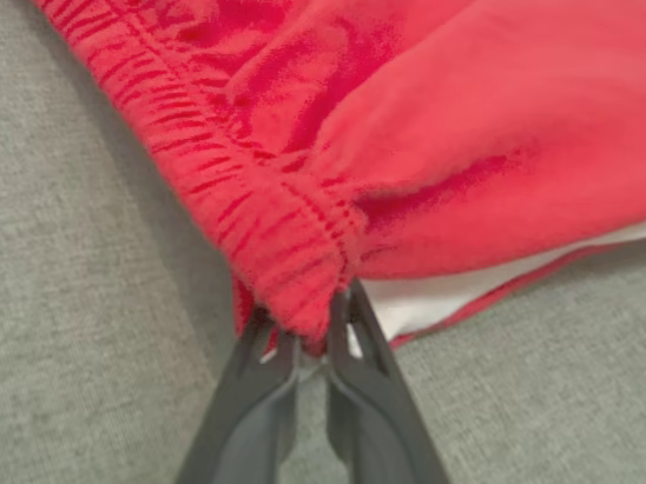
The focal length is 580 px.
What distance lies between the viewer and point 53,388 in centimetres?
10.2

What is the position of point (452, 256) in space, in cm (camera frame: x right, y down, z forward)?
(3.2, 0.3, 14.2)

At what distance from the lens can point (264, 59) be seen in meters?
0.150

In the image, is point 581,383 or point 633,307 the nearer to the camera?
point 581,383

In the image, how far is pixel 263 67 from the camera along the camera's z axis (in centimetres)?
15.0

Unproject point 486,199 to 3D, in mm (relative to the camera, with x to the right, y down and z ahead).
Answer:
(43, -11, 153)

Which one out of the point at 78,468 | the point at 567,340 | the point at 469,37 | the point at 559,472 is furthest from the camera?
the point at 469,37

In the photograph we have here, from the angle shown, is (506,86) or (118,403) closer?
(118,403)

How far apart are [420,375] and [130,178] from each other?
3.25 inches

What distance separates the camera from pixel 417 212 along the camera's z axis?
0.141 meters

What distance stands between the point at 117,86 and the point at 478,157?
0.092 metres

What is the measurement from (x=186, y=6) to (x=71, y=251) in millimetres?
75

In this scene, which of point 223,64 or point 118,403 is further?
point 223,64

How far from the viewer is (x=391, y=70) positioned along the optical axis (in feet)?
0.526

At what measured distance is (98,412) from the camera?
0.336 ft

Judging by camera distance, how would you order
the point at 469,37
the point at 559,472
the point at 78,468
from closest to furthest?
the point at 78,468 < the point at 559,472 < the point at 469,37

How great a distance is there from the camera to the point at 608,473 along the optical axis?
0.136 m

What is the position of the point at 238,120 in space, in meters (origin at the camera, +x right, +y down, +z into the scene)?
(-0.020, -0.030, 0.139)

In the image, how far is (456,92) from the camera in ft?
0.537

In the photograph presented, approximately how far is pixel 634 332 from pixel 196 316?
125mm

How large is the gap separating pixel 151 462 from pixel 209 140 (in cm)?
6.7

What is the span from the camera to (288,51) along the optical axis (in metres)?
0.155

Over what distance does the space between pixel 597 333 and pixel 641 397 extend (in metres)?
0.020
